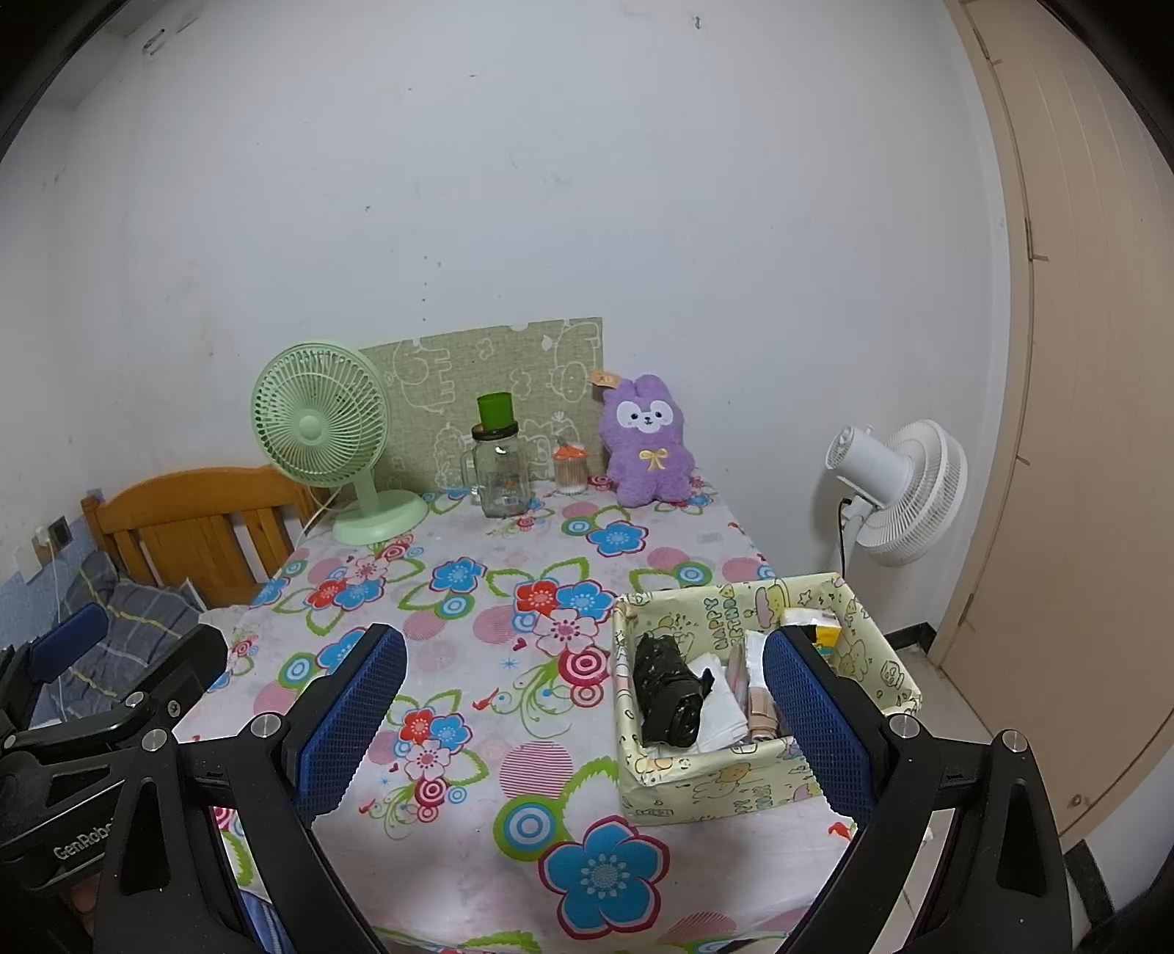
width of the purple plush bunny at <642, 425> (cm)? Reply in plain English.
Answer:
Roughly 12.2 cm.
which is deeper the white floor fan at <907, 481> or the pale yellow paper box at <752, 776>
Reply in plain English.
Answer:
The white floor fan, it's more distant.
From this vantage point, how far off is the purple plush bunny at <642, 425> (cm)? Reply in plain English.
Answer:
69.6 cm.
